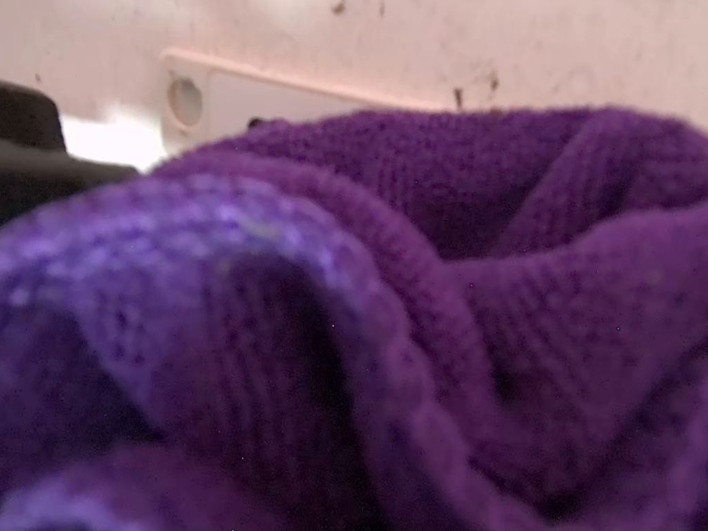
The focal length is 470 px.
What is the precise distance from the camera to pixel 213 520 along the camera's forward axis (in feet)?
0.202

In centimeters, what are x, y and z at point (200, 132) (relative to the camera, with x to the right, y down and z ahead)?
(-3.4, -2.7, 10.7)

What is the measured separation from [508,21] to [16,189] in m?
0.079

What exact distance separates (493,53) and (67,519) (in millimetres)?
90

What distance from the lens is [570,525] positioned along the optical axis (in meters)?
0.063

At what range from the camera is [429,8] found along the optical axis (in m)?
0.082

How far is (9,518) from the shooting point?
0.062 metres

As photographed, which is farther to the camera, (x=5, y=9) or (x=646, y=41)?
(x=5, y=9)

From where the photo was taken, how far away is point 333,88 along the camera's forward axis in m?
0.091

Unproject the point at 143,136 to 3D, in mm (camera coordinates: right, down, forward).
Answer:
(-49, -28, 115)

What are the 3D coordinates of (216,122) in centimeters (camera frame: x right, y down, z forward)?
(-3.0, -2.9, 10.5)

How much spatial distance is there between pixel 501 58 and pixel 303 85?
0.038 meters

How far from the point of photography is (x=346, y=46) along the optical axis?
0.089m

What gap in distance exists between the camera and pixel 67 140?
0.126 m

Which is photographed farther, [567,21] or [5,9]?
[5,9]

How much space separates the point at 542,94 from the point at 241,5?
0.060 m

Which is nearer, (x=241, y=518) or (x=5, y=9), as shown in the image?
(x=241, y=518)

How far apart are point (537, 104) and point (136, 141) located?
0.299 ft

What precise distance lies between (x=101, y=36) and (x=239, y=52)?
0.122 ft

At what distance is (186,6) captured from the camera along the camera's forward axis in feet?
0.331

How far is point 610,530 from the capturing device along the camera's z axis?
0.199 feet
